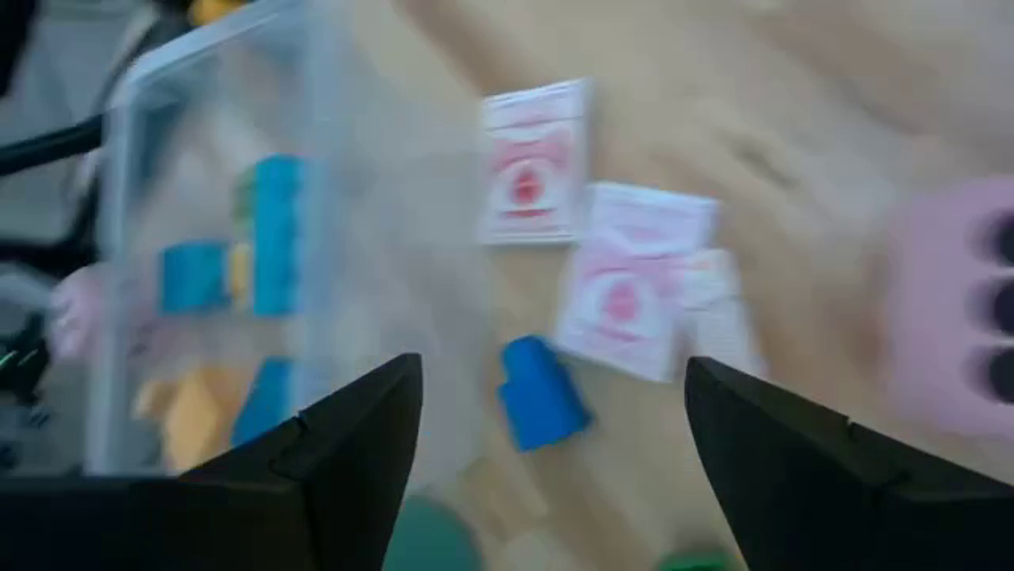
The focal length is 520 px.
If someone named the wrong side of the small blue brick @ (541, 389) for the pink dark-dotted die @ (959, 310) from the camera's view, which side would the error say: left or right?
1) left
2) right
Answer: 1) left
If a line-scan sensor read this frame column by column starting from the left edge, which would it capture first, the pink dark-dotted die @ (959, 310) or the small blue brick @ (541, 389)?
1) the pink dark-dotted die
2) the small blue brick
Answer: 2) the small blue brick
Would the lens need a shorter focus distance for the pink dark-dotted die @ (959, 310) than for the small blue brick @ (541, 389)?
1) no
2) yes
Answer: 2) yes
